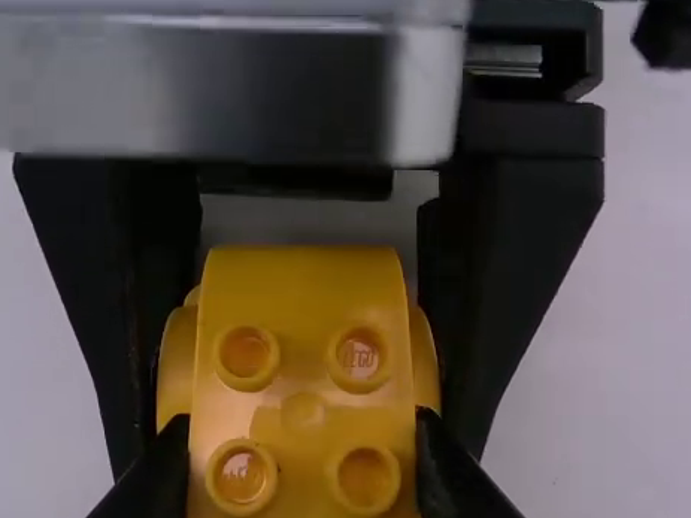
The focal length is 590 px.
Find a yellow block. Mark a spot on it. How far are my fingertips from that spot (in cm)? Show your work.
Where the fingertips would meet: pixel (301, 445), depth ≈ 9.5 cm
Yellow block: pixel (297, 359), depth ≈ 9.0 cm
Forward = object depth − fingertip depth = 9.0 − 9.5 = -0.5 cm
Right of the fingertips ≈ -0.1 cm
Down from the fingertips ≈ -1.5 cm
Total distance = √(forward² + right² + down²) = √((-0.5)² + (-0.1)² + (-1.5)²) = 1.6 cm
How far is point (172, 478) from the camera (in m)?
0.078
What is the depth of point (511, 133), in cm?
9.1
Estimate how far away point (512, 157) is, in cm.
9.2
